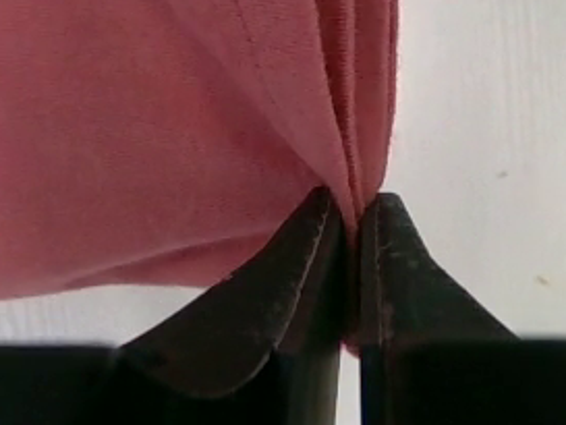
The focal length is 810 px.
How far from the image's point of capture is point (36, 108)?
0.188m

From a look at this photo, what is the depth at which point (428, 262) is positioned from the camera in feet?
0.349

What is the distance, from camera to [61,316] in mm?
258

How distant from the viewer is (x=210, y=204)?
191 mm

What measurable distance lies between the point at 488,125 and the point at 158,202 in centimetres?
13.7

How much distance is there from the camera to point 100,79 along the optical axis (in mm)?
187

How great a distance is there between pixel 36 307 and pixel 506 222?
0.161 meters

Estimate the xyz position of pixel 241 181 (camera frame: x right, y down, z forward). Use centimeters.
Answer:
(-0.9, -0.7, 19.0)

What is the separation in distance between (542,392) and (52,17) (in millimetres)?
170

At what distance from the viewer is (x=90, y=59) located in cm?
18.5

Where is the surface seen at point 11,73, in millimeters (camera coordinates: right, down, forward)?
(-60, -31, 186)

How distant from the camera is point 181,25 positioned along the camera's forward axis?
7.15 inches

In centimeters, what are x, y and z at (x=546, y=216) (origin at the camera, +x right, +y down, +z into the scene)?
(9.9, 0.2, 29.6)

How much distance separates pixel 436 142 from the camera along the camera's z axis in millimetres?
277

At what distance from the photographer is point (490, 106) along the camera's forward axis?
10.94 inches
